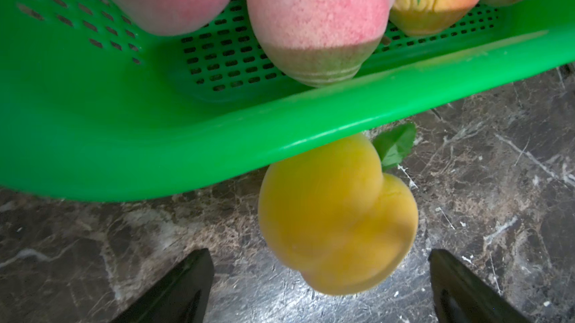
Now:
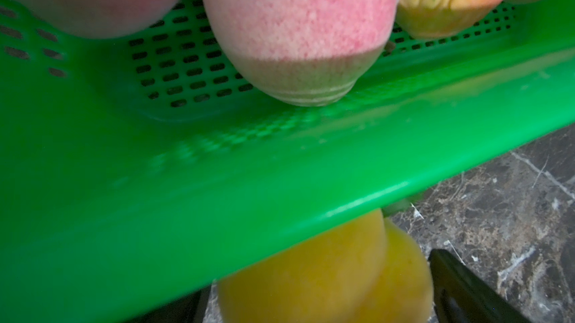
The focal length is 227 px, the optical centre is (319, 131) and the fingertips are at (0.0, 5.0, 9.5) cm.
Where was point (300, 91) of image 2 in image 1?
[319, 73]
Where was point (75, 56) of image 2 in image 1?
[147, 50]
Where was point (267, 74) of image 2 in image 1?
[295, 60]
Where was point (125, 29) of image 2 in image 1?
[189, 28]
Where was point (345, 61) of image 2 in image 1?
[352, 49]
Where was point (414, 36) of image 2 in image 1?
[408, 34]
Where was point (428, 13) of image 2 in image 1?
[417, 15]
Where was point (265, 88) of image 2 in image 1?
[292, 71]
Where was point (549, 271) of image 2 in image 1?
[530, 238]
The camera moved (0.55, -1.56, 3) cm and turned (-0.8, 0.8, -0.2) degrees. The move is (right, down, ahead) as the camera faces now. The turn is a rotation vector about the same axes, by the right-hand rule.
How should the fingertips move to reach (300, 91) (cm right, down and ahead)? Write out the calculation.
Same point in image 1: (319, 73)
Lens distortion: small, but non-square pixels can throw off triangulation
Estimated depth ≈ 8.5 cm
Right of the camera = (x - centre x) * depth / focal length = (300 - 319) * 8.5 / 227 = -0.7 cm
Down from the camera = (y - centre y) * depth / focal length = (91 - 131) * 8.5 / 227 = -1.5 cm
Offset = (right, down, depth) - fingertips = (-0.7, -1.5, 8.5) - (0.0, 5.0, 9.5) = (-0.7, -6.5, -1.0) cm
Is that point where the fingertips would close? no
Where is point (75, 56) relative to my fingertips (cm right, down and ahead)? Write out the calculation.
Same point in image 1: (147, 50)
Lens distortion: small
Corrected for the turn = (147, 50) rotated by (0.8, -0.8, 0.2) degrees = (141, 45)
Parallax in x = 141 - 75 = 66 px
Pixels from centre = 141 - 319 = -178 px
Depth = (focal length * move right - pixels from centre * move ahead) / parallax = (227 * 0.55 - (-178) * 3) / 66 = (124.85 - (-534)) / 66 = 658.85 / 66 = 10.0 cm
Right of the camera ≈ -10.8 cm
Down from the camera ≈ -3.1 cm
Offset = (right, down, depth) - fingertips = (-10.8, -3.1, 10.0) - (0.0, 5.0, 9.5) = (-10.8, -8.1, 0.5) cm
Is that point where the fingertips would close? no
